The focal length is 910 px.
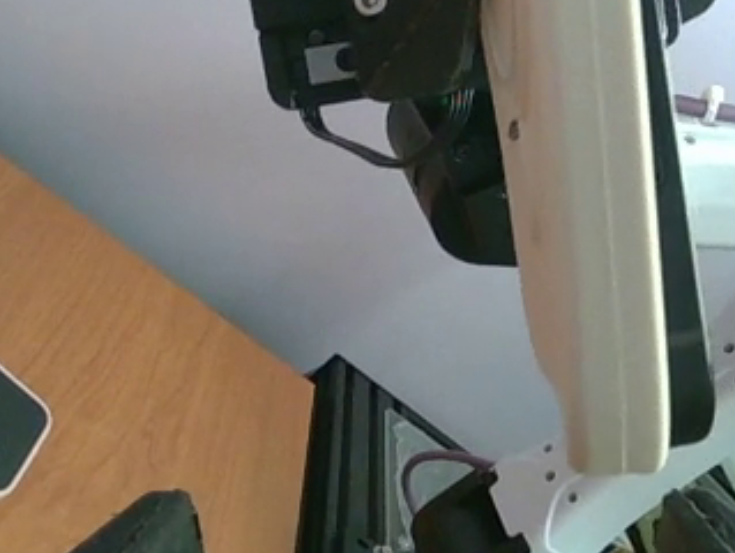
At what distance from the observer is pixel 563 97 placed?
0.326ft

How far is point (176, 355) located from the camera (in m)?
0.679

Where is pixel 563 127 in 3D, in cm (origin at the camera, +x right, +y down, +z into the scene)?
(2.2, -1.7, 10.0)

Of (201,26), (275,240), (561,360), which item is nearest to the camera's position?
(561,360)

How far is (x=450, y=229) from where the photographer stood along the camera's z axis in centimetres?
33.2

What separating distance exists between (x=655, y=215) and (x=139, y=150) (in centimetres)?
69.0

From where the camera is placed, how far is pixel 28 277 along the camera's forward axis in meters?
0.619

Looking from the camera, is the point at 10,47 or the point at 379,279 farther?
the point at 379,279

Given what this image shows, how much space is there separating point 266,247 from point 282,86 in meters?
0.585

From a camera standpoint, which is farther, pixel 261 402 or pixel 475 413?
pixel 475 413

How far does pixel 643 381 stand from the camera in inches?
4.12

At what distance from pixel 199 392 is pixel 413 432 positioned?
0.819ft

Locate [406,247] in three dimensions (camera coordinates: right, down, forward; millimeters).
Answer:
(35, -26, 795)

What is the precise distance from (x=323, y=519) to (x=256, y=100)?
329 mm

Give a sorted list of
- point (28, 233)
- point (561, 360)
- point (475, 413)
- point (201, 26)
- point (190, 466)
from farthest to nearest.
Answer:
point (475, 413) → point (201, 26) → point (28, 233) → point (190, 466) → point (561, 360)

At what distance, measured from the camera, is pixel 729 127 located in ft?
1.188

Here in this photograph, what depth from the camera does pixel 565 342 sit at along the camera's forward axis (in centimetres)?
10.9

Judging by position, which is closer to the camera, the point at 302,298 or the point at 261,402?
the point at 261,402

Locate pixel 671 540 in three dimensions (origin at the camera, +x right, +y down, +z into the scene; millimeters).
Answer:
(31, 26, 91)

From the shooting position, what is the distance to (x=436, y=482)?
2.656 ft

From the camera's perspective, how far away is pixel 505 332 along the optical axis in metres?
0.841

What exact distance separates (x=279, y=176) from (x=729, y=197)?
0.461 m

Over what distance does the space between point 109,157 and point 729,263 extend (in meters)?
0.547
